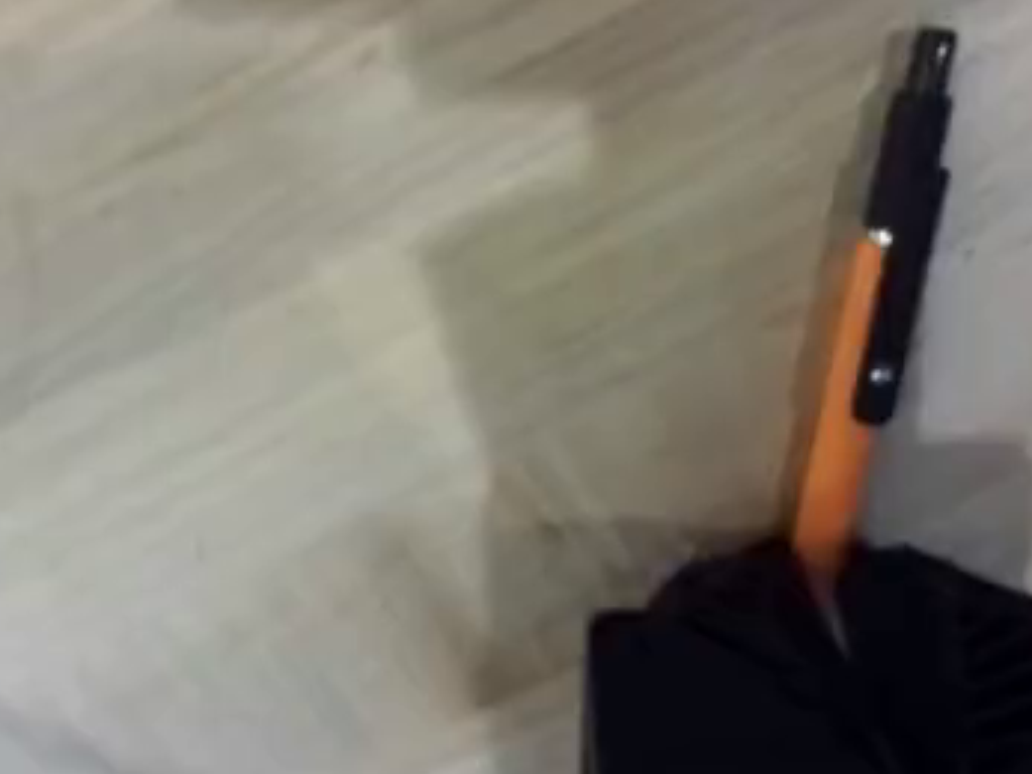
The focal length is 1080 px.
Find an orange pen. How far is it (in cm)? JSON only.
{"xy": [872, 337], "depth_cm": 18.6}
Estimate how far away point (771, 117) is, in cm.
18.1
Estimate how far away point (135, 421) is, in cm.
19.1
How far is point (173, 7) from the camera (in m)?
0.17
